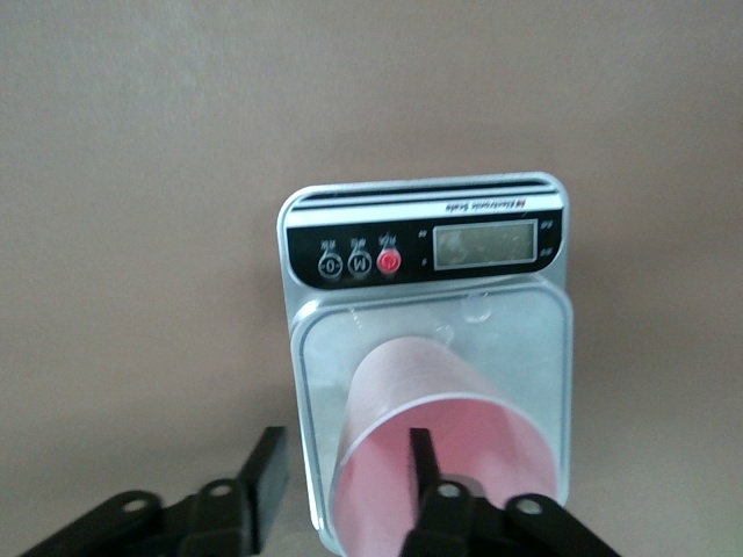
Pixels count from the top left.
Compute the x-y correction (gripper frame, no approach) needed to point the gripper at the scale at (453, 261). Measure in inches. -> The alignment correction needed for the scale at (453, 261) in the gripper's own frame is 1.9 in to the right and 2.7 in up.
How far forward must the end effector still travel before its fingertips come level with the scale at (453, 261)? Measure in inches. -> Estimated 2.2 in.
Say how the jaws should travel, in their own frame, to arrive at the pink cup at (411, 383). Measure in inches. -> To get to the pink cup at (411, 383): 0.9 in to the right, 1.0 in up and 0.2 in forward.
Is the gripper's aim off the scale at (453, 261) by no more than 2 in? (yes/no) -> no
